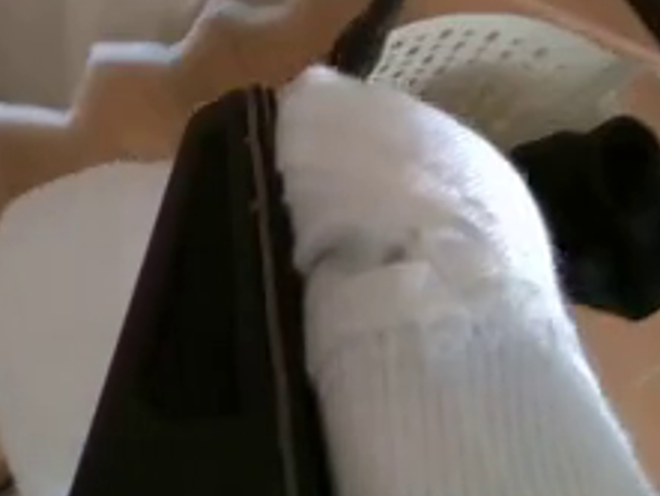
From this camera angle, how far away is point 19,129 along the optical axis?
56.24 inches

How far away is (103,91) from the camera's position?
1.483 m

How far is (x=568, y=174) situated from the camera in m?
1.265

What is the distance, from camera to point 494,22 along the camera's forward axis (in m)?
1.327

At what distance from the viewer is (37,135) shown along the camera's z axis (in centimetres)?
143.2

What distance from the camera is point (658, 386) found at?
1583 millimetres
